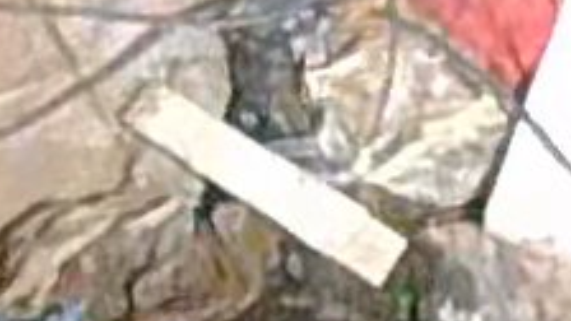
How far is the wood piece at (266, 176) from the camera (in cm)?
146.4
